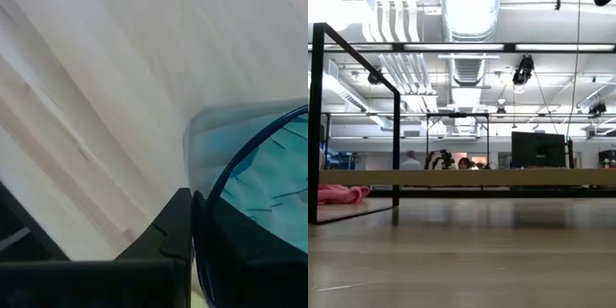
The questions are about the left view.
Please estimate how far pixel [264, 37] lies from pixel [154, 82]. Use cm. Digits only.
10.6
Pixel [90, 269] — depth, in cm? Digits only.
3.6
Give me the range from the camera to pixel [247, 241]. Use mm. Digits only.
66
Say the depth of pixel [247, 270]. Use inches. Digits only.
2.3
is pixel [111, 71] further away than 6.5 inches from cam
Yes.
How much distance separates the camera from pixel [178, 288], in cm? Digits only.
3.6
